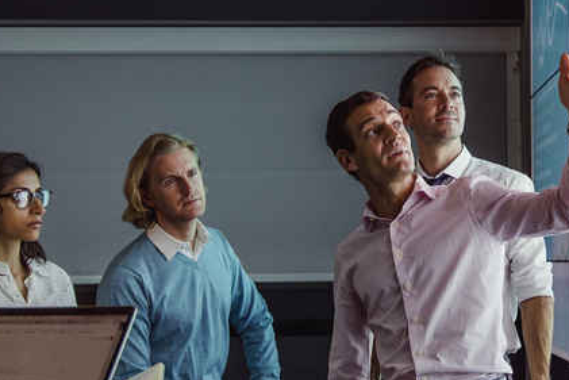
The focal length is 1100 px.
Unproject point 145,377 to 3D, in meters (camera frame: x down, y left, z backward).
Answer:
(0.43, 0.31, -2.58)

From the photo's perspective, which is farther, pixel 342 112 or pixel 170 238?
pixel 170 238

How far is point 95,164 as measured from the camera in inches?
204

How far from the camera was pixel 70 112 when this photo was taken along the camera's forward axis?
17.1ft

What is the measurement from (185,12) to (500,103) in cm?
151

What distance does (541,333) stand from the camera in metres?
2.71

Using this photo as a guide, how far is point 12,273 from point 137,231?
1.79 meters

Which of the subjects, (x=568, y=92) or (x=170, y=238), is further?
(x=170, y=238)

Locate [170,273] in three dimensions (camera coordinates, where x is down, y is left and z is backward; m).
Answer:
(0.25, 0.33, -3.30)

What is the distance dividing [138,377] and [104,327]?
72 centimetres

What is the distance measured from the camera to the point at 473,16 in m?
4.97

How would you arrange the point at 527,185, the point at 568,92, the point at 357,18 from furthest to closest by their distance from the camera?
the point at 357,18 > the point at 527,185 > the point at 568,92

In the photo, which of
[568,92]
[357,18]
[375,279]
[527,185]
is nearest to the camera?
[568,92]

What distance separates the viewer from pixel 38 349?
1821mm

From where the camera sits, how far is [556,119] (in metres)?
3.70

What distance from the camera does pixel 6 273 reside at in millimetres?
3307

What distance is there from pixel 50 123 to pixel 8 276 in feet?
6.63

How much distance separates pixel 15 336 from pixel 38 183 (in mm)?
1591

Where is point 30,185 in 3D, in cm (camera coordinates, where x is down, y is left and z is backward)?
(-1, 74, -338)

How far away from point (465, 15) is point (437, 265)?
3.03 meters

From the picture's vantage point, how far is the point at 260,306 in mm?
3625

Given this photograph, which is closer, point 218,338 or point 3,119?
point 218,338

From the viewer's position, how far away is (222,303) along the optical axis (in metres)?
3.41
